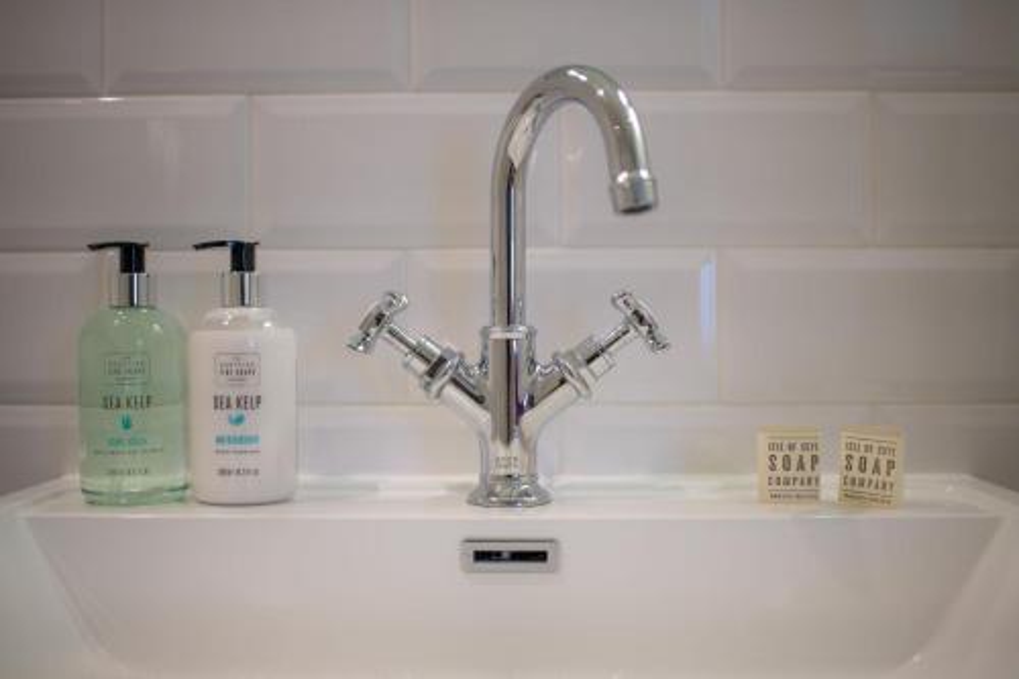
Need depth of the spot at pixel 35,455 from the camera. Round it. 114 centimetres.
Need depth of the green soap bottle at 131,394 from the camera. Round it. 103 centimetres.
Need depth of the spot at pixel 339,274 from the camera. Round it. 113 centimetres.
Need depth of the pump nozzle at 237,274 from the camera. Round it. 104 centimetres.
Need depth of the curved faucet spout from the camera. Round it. 102 centimetres.
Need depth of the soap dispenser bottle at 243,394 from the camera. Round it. 102 centimetres.
